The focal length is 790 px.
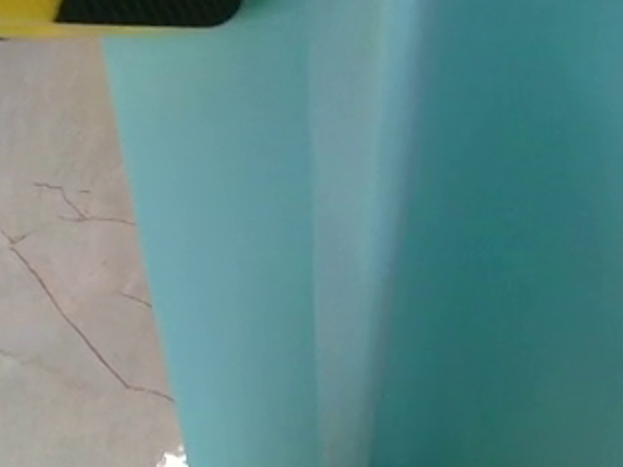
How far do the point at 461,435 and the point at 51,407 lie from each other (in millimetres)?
64

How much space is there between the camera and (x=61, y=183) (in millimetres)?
122

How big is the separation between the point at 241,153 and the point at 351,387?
1.34 inches

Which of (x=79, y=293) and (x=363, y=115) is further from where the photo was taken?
(x=79, y=293)

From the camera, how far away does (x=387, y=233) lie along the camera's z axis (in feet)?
0.31

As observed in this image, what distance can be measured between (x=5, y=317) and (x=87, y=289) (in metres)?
0.02

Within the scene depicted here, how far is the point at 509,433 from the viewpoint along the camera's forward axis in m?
0.09

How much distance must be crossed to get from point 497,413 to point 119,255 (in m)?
0.06

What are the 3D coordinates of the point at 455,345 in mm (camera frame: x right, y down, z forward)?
(17, 13, 92)

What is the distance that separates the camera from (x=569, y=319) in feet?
0.28

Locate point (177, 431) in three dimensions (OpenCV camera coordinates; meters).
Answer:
(-0.018, 0.027, 0.111)

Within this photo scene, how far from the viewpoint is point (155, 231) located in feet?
0.37

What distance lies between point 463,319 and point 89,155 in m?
0.06

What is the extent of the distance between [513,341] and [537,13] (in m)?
0.04

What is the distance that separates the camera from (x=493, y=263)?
0.296 ft

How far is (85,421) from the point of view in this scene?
11.8 cm

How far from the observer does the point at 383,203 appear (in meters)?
0.10

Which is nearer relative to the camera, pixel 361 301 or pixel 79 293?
pixel 361 301

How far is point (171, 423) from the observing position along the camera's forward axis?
4.37 inches

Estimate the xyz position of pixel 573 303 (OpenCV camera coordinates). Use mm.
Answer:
(29, 8, 86)

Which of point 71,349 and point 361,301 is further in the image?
point 71,349
